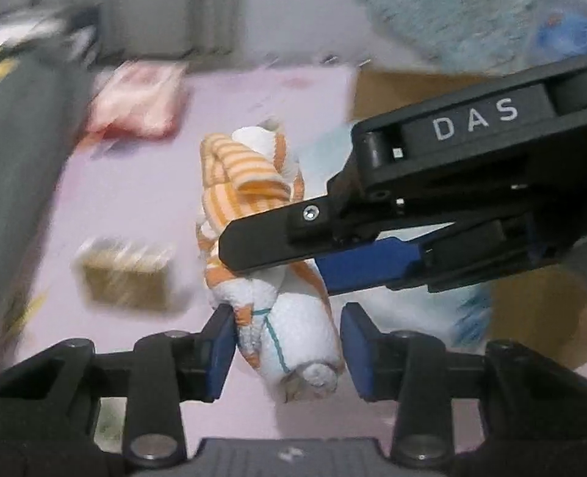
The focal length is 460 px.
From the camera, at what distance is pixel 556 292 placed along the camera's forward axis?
285 millimetres

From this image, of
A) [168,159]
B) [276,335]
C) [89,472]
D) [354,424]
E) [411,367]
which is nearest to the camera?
[89,472]

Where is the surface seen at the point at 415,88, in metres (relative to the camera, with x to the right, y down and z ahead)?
(0.151, -0.183, 0.530)

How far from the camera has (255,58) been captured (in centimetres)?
217.3

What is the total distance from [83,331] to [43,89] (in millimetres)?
352

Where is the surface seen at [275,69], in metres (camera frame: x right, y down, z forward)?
(-0.034, -0.318, 0.823)

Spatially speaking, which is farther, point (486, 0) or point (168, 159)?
point (486, 0)

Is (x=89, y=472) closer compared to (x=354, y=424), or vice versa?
(x=89, y=472)

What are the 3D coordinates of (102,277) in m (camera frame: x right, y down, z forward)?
(-0.140, 0.030, 0.317)

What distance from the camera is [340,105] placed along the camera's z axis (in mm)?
701

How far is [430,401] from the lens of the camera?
0.08 meters

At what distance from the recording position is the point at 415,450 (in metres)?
0.06

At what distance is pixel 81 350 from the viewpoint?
93 millimetres

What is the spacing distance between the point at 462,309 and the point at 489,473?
23.8cm

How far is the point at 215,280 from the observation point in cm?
14.4

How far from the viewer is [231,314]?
0.14 metres

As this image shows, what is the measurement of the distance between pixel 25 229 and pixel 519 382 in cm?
38.9

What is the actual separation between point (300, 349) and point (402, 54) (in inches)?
75.34

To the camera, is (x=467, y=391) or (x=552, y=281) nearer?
(x=467, y=391)

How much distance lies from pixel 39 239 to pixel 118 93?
250mm

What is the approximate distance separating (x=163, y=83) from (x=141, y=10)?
1.86m

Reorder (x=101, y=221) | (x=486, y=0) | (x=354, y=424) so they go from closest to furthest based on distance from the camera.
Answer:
(x=354, y=424)
(x=101, y=221)
(x=486, y=0)

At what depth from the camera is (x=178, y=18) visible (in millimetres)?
2120
